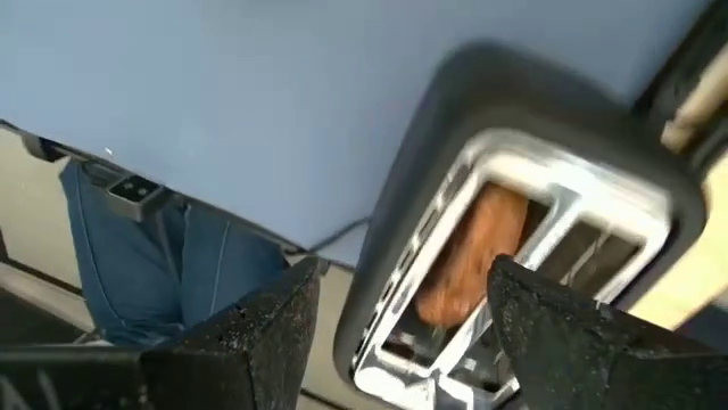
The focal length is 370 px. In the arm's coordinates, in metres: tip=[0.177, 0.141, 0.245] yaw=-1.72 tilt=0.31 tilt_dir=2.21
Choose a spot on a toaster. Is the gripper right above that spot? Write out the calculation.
Toaster: pixel (455, 125)
Going straight down, the gripper lands at: (425, 153)
Offset right in the picture ~ 0.012 m
Offset up in the picture ~ 0.015 m
Picture right, in the arm's axes = (cos(yaw), sin(yaw)) = (cos(-1.72), sin(-1.72)) = (-0.149, -0.989)
Picture up, in the arm's axes = (-sin(yaw), cos(yaw)) = (0.989, -0.149)
Move = offset right * picture right + offset up * picture up = 0.012 * (-0.149, -0.989) + 0.015 * (0.989, -0.149) = (0.013, -0.014) m
New position = tip + move = (0.177, 0.141) + (0.013, -0.014) = (0.190, 0.127) m
Length of the move = sqrt(0.013**2 + (-0.014)**2) = 0.019 m
Lined up (within 0.02 m)? 0.019 < 0.02, so yes
